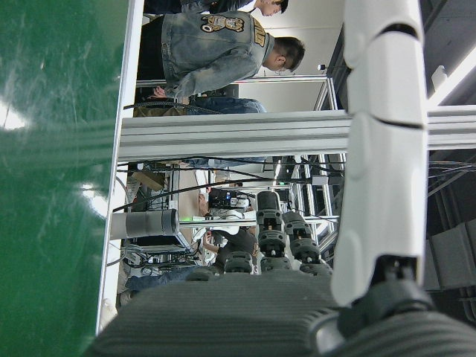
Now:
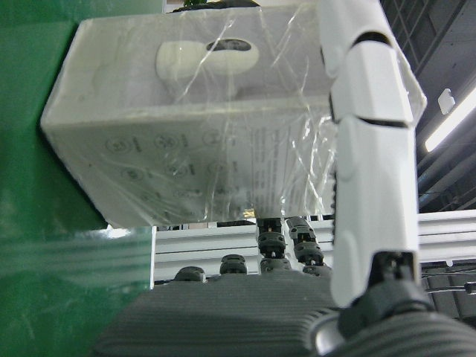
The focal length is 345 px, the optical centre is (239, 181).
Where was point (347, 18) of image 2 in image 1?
moved
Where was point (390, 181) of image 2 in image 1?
moved
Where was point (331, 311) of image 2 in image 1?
on the gripper
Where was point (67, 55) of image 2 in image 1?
out of view
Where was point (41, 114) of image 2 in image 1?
out of view
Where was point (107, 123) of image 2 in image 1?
out of view
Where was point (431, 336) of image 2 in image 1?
on the gripper
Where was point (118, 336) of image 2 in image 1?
on the gripper
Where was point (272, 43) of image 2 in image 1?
out of view
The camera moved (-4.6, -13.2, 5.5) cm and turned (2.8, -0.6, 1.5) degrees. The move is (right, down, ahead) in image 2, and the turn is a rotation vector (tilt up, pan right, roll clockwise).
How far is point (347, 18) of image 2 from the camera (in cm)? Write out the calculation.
Match in image 1: it moved, so can't triangulate
Depth by eye: about 8.6 cm
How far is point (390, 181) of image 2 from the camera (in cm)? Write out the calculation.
Match in image 1: it moved, so can't triangulate
Depth by eye: about 7.2 cm
